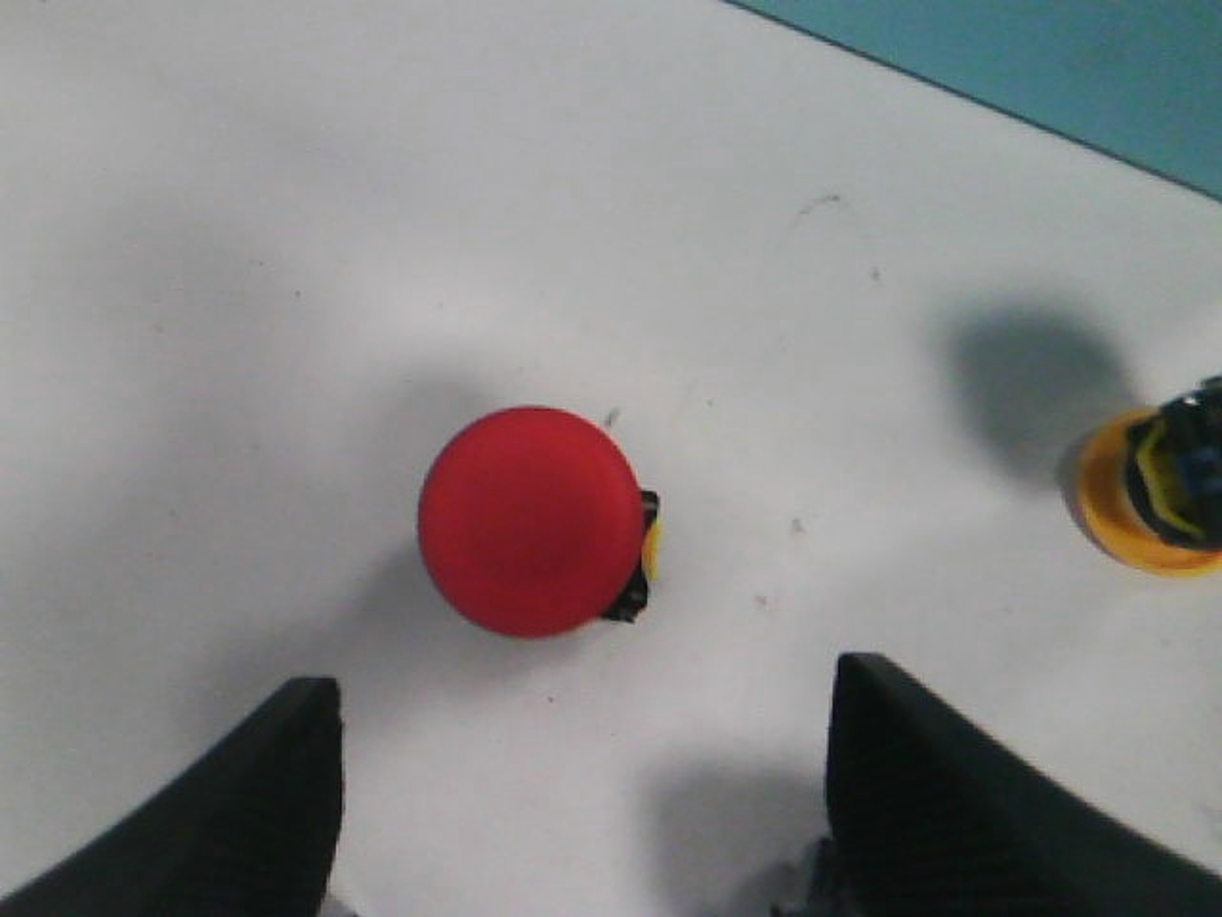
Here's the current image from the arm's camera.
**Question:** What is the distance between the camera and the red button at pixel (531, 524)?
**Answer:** Maybe 6.1 inches.

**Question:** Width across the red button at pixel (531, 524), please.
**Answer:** Probably around 1.5 inches.

